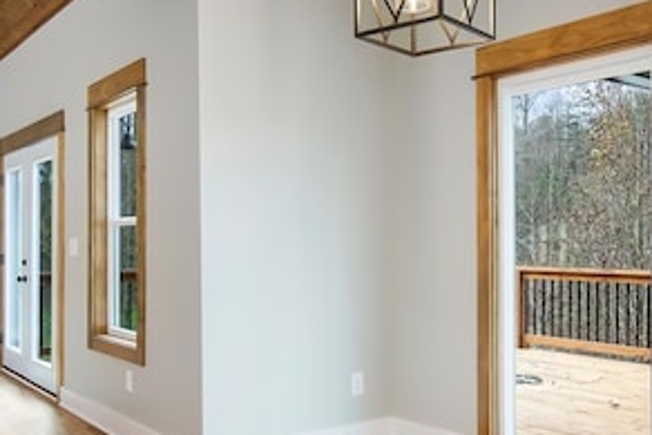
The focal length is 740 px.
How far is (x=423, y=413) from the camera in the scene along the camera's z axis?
405 centimetres

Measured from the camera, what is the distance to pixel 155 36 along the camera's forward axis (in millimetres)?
4102

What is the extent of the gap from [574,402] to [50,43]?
4468 millimetres

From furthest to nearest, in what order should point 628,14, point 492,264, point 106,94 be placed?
1. point 106,94
2. point 492,264
3. point 628,14

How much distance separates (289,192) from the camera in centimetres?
394

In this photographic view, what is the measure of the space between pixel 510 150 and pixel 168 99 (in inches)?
70.5

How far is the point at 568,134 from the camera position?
3433mm

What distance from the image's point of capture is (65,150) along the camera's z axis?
5.37m

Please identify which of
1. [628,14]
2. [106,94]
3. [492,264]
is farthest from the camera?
[106,94]

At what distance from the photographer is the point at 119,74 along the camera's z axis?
4.50m

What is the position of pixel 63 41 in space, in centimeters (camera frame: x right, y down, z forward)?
(-185, -124, 543)

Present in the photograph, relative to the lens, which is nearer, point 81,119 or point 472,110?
point 472,110

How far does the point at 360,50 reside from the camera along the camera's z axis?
166 inches

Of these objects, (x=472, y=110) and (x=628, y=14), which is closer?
(x=628, y=14)

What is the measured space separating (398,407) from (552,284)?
1.22 meters

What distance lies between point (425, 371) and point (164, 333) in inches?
56.4

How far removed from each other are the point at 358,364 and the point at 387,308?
0.37 metres

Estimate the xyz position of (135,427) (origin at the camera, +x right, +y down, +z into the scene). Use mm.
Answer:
(-1077, 1199, 4230)

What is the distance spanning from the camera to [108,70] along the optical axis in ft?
15.4

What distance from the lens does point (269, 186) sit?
12.7ft

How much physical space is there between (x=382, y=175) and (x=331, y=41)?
2.63ft

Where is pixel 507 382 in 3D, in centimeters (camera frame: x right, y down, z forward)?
(93, 84, 366)

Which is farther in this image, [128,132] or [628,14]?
[128,132]
